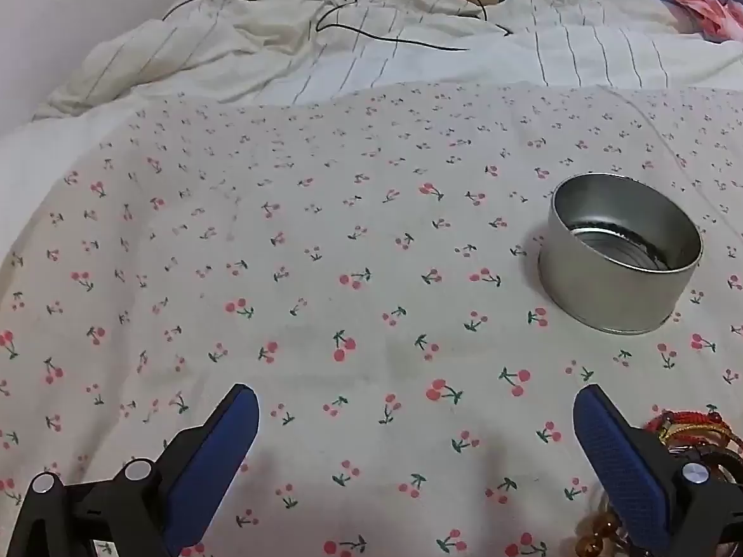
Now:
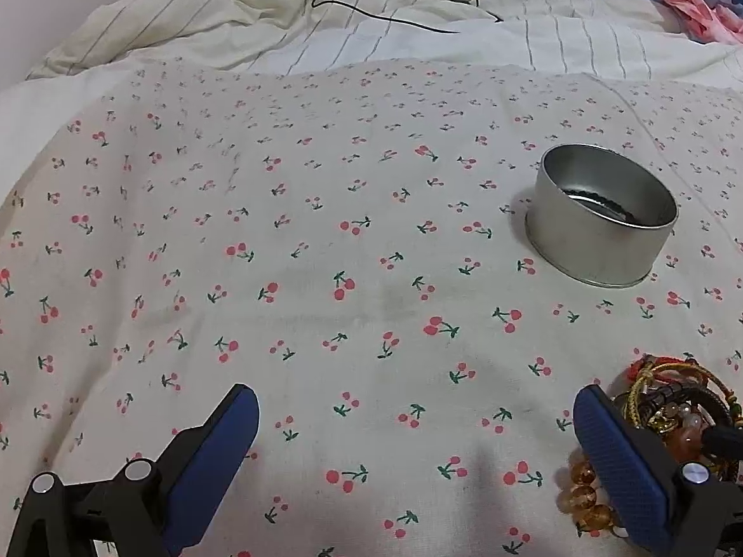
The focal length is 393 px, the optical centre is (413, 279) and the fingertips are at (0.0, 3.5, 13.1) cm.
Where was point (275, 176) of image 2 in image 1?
[275, 224]
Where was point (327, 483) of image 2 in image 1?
[324, 553]
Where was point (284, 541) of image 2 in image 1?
out of view
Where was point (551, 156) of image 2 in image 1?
[565, 188]
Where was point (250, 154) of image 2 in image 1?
[250, 198]
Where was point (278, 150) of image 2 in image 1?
[278, 195]
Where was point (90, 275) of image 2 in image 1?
[93, 333]
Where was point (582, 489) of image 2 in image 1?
out of view
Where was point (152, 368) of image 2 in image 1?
[154, 430]
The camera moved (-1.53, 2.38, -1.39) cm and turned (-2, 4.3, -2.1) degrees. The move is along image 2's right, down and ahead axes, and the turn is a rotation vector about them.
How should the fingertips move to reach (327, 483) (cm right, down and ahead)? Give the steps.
Match in image 1: (324, 553)
Lens distortion: too large to triangulate
Estimated depth ~ 15.3 cm
Right of the camera ~ -3.8 cm
Down from the camera ~ 9.0 cm
From the fingertips = (right, down, depth) - fingertips = (-3.8, 9.0, 15.3) - (0.0, 3.5, 13.1) = (-3.8, 5.5, 2.2) cm
Between the fingers? no
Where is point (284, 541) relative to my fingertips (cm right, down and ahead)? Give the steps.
Match in image 1: out of view, so can't triangulate
Estimated depth ~ 13.1 cm
Right of the camera ~ -5.4 cm
Down from the camera ~ 11.0 cm
From the fingertips = (right, down, depth) - fingertips = (-5.4, 11.0, 13.1) - (0.0, 3.5, 13.1) = (-5.4, 7.5, 0.0) cm
Between the fingers? no
